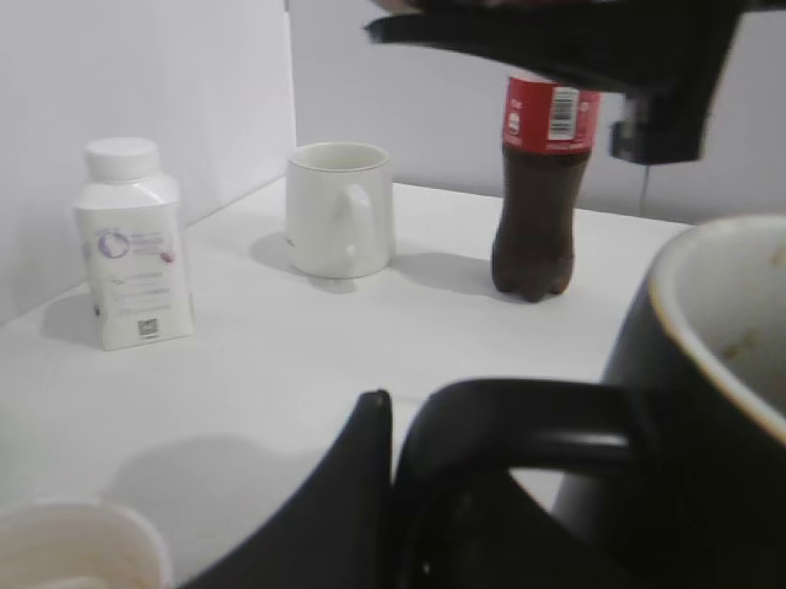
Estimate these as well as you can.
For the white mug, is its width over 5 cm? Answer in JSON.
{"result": true}
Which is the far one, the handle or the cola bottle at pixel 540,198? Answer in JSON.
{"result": "cola bottle"}
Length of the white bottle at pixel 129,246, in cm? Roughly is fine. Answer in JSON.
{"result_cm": 13}
